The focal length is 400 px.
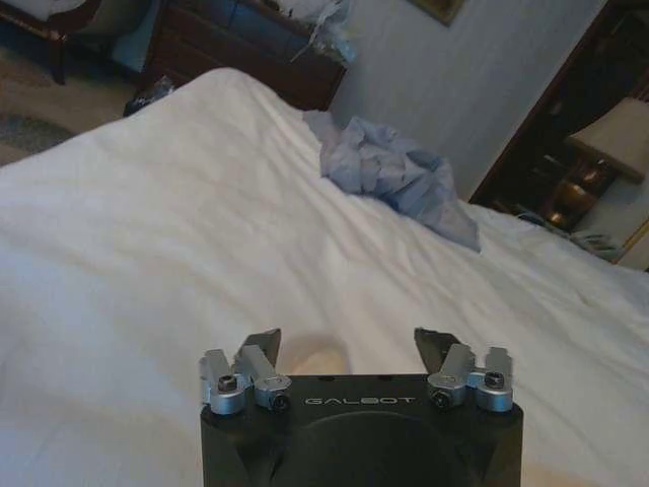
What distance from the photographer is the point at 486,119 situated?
3.30 m

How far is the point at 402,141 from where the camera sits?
0.94m

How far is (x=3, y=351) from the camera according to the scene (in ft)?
0.63

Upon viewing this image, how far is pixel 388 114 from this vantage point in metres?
3.22

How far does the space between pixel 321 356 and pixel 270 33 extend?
2573 millimetres

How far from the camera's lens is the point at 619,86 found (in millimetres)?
2932

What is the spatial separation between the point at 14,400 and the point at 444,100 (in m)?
3.46

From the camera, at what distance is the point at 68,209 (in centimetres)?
30.5

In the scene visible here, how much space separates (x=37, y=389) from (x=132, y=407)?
0.140 ft

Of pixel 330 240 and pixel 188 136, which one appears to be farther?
pixel 188 136

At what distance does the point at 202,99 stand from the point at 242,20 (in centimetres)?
192.6

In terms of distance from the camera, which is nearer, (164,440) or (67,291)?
(164,440)

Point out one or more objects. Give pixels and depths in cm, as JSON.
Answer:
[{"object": "grey garment", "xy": [401, 178], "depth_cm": 77.1}]

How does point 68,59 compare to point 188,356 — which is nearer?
point 188,356

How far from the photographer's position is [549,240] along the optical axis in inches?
49.54

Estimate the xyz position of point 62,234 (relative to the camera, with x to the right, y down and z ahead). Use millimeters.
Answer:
(-186, -10, 278)

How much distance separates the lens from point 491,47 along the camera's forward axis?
3.04m

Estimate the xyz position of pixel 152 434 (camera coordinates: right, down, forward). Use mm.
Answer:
(-84, 90, 192)
